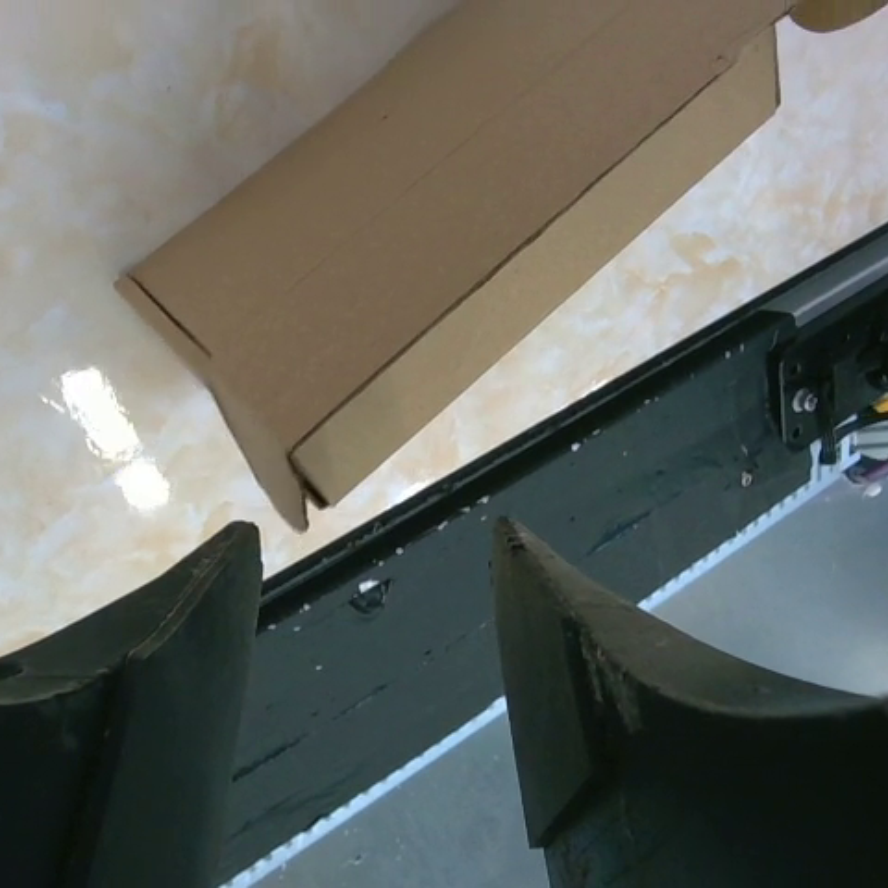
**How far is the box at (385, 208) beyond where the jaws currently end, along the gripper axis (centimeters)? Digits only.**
6.9

